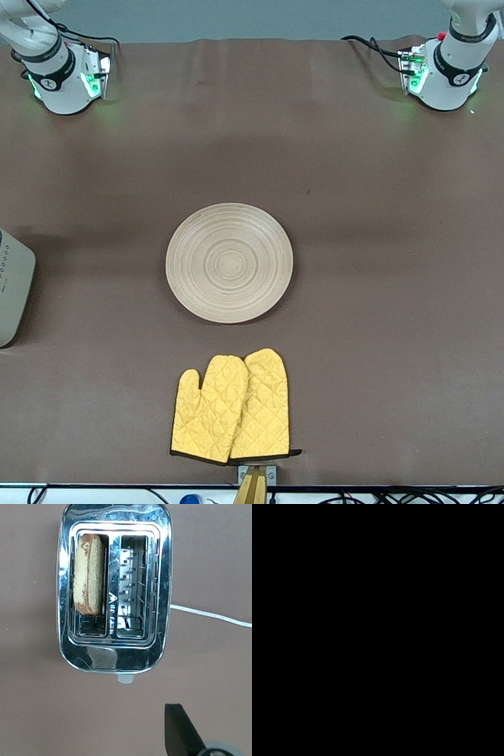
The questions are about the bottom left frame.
Q: Width across the toast at (89, 574), please.
(A) 2 cm
(B) 4 cm
A: B
Q: The toast at (89, 574) length?
(A) 5 cm
(B) 22 cm
(C) 11 cm
A: C
Q: Work out how far the toast at (89, 574) is from the camera's viewpoint.
(A) 388 cm
(B) 186 cm
(C) 89 cm
(D) 43 cm
A: D
